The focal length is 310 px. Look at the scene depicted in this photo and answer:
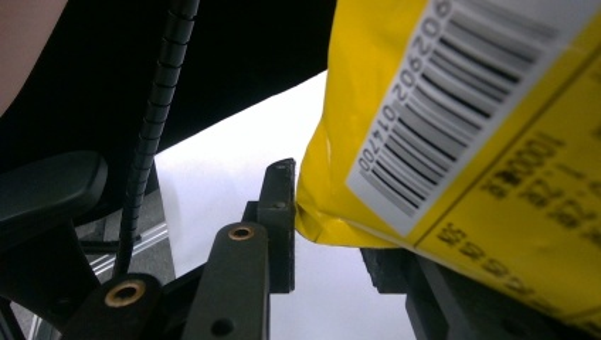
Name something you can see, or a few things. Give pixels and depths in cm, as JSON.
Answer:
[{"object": "white barcode label", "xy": [454, 106], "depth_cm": 4.4}]

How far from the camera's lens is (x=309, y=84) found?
426 mm

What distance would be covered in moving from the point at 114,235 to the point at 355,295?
1.358m

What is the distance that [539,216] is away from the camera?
0.052 meters

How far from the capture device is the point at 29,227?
0.208 m

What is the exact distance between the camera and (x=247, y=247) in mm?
69

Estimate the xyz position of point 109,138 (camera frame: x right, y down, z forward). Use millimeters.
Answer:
(-554, -92, 892)

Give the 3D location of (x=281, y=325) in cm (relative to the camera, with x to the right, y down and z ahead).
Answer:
(-1.3, 10.8, 21.4)

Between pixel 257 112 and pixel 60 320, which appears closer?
pixel 60 320

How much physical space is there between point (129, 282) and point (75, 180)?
212 mm

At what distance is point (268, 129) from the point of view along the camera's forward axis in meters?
0.382

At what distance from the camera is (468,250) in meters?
0.053

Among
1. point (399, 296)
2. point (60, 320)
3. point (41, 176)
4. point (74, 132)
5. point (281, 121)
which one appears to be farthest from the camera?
point (74, 132)

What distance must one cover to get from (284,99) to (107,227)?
1.286m

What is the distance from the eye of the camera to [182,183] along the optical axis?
1.170 ft

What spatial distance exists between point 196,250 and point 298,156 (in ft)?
0.452

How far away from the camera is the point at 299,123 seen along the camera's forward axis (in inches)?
14.60

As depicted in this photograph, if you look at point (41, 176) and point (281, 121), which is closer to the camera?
point (41, 176)
